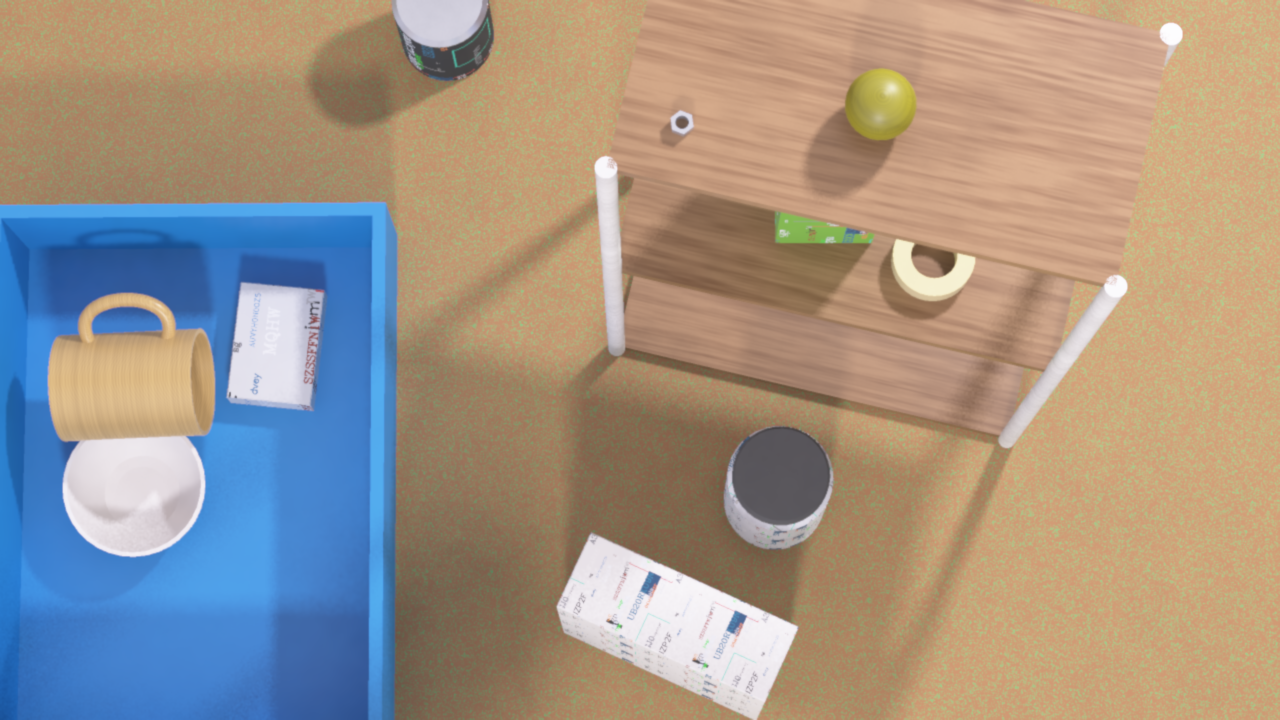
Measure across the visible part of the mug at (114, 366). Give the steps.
Real size ≈ 13.0 cm
Edge pixels: (48, 369), (212, 362)
Size in pixels = √((212 - 48)² + (369 - 362)²) = 164 px
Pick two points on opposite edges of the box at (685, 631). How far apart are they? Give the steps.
Real size ≈ 16.1 cm
Edge pixels: (570, 579), (776, 673)
Size in pixels = √((776 - 570)² + (673 - 579)²) = 226 px
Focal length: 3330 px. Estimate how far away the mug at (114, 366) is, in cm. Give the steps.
Depth = focal length × real size / size in pixels = 3330 × 13.0 / 164 = 264.0 cm
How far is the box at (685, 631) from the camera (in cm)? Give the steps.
Depth = focal length × real size / size in pixels = 3330 × 16.1 / 226 = 237.2 cm
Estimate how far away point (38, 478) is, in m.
2.592
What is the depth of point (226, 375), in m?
2.605
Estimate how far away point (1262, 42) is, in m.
2.651
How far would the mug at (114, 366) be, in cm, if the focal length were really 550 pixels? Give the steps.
Depth = focal length × real size / size in pixels = 550 × 13.0 / 164 = 43.6 cm
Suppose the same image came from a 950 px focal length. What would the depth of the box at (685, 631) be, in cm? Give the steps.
Depth = focal length × real size / size in pixels = 950 × 16.1 / 226 = 67.7 cm
